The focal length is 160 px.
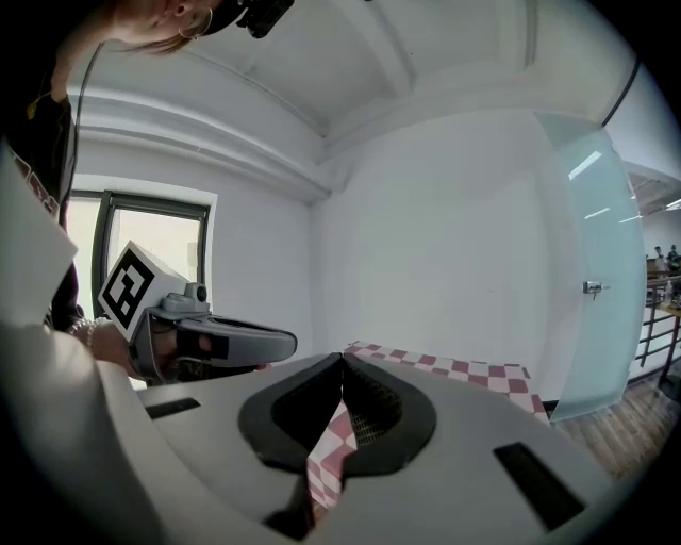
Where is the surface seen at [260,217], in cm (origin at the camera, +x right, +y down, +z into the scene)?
(-74.8, -49.7, 134.8)

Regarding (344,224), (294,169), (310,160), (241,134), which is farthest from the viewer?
(310,160)

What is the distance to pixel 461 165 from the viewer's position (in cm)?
94.9

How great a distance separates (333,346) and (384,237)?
1.244 metres

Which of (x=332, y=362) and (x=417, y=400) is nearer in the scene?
(x=417, y=400)

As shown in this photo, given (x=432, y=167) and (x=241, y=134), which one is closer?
(x=241, y=134)

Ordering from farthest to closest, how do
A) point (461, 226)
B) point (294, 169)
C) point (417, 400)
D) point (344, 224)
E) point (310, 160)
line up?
point (310, 160)
point (344, 224)
point (294, 169)
point (461, 226)
point (417, 400)

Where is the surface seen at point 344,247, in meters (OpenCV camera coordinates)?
(0.027, -0.242, 1.591)

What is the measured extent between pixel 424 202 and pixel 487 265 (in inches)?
26.46

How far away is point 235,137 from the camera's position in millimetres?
762

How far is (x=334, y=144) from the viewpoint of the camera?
5.919ft

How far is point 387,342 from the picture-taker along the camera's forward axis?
1.321 m

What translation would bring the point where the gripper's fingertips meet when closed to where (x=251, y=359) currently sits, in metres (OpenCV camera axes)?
(-0.067, 0.019, 0.007)

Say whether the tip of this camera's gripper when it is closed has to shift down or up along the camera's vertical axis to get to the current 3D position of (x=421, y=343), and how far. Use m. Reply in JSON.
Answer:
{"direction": "down", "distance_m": 0.524}

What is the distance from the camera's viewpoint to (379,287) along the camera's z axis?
137.5 cm

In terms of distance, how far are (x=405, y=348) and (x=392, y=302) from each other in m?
0.411

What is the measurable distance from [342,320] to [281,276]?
759 mm

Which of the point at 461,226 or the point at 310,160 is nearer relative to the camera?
the point at 461,226

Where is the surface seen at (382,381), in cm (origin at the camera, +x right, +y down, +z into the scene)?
(1.9, 5.0, 6.4)

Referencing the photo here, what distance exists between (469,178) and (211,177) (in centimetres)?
201.0

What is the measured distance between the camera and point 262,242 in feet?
4.491

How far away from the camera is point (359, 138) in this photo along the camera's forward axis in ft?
5.140

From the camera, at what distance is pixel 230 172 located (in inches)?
42.01

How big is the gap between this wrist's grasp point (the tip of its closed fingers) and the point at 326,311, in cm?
166.8

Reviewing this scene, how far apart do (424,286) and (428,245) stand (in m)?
0.322

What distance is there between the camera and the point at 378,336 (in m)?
1.374

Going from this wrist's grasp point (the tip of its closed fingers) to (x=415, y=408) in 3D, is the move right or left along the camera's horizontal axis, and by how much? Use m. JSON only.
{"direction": "right", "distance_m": 0.033}
